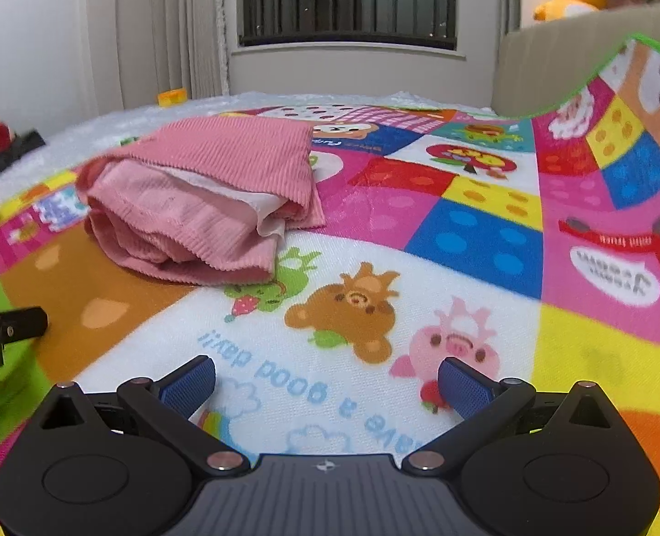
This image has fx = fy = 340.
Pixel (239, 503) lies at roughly 44 millimeters from the camera.
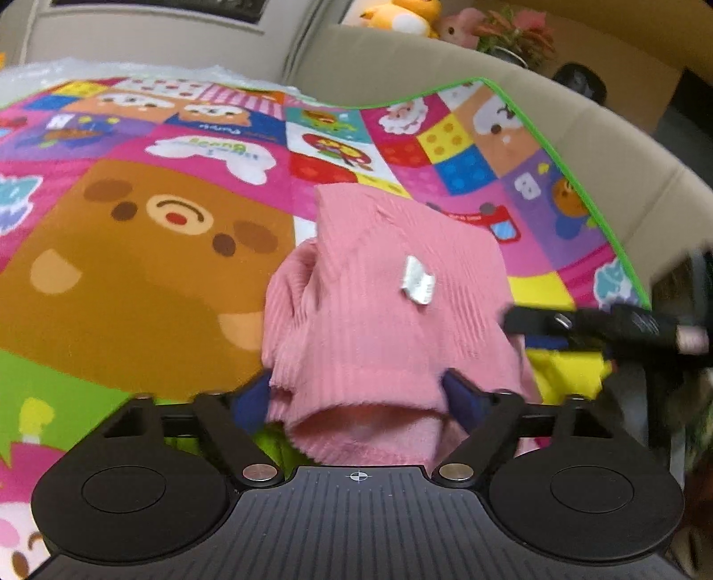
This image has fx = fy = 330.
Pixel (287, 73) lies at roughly 1667 millimeters from the camera.
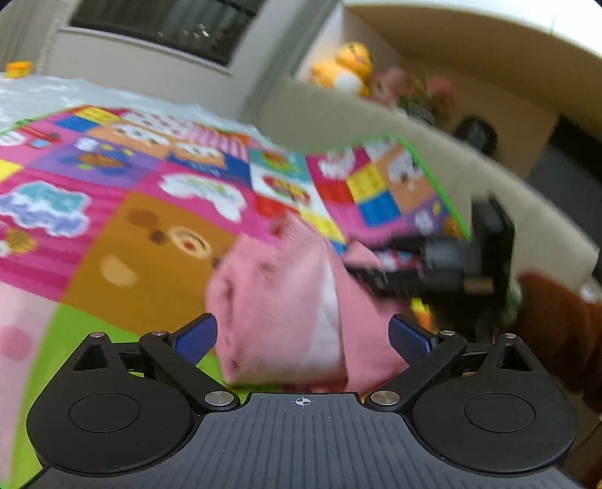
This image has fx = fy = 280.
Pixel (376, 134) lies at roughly 765 millimeters from the camera.
